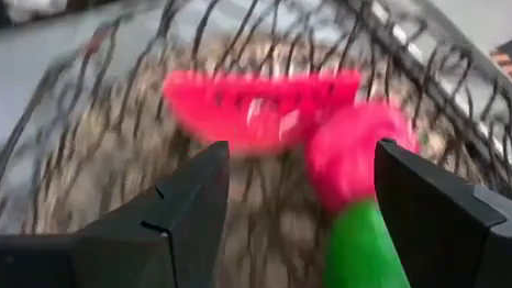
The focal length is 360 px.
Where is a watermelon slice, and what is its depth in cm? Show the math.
Position in the image: (252, 111)
Edges: (173, 113), (331, 113)
Apparent size = 331 − 173 = 158 px
True size ≈ 11.0 cm
Distance = focal length × true size / apparent size = 360 × 11.0 / 158 = 25.1 cm
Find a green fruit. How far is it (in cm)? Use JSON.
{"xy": [364, 273], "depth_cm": 19.5}
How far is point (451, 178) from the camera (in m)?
0.08
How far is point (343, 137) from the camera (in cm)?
23.5
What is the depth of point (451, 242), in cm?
6.8
